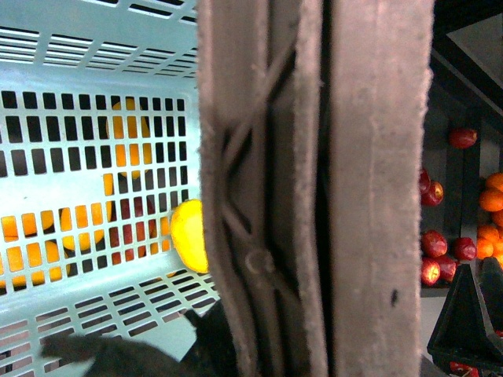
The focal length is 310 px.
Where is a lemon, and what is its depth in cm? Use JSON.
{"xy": [187, 235], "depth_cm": 33.3}
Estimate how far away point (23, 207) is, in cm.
26.4
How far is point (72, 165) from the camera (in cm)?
28.8
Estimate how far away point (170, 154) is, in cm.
34.5
